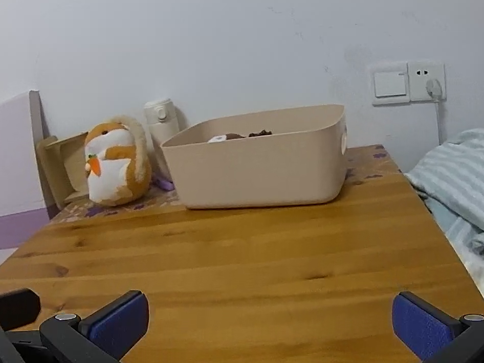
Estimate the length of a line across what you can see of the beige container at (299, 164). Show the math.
True size ≈ 28.4 cm
Edges: (168, 166), (344, 152)
Size in pixels = sqrt((344 - 168)^2 + (166 - 152)^2) = 177 px
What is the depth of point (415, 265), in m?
0.391
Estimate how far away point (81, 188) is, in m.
0.875
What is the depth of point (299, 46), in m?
0.761
